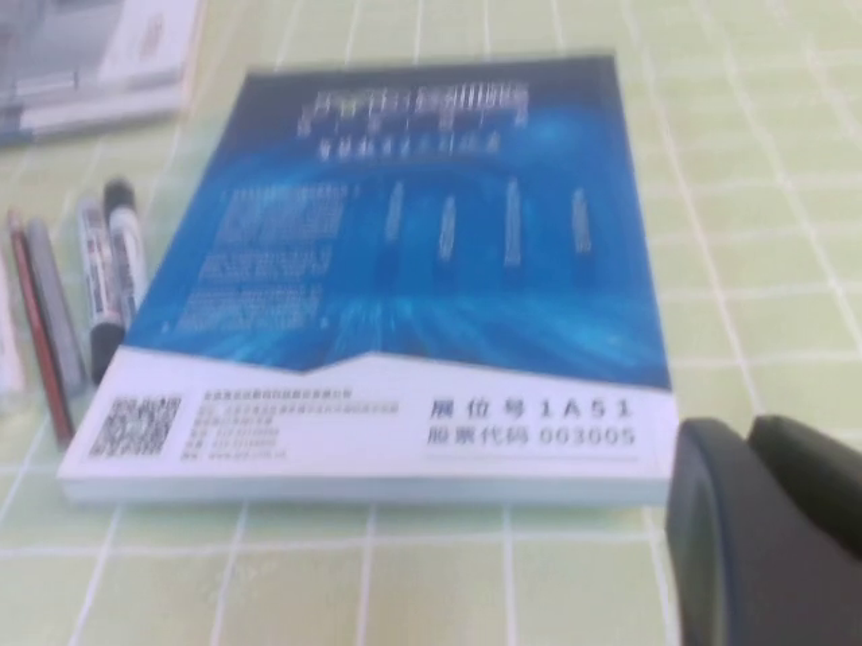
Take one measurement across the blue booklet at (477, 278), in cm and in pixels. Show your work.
True size ≈ 21.0 cm
Opposite edges: (155, 276), (651, 280)
Size in the image = √((651 − 155)² + (280 − 276)²) = 496 px
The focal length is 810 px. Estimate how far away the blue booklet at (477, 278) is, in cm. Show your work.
Distance from the camera = focal length × true size ÷ size in the image = 810 × 21.0 ÷ 496 = 34.3 cm
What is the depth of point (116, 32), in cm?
55.2
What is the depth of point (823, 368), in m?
0.324
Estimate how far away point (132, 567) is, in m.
0.287
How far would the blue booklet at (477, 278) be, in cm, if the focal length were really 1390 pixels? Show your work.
Distance from the camera = focal length × true size ÷ size in the image = 1390 × 21.0 ÷ 496 = 58.9 cm
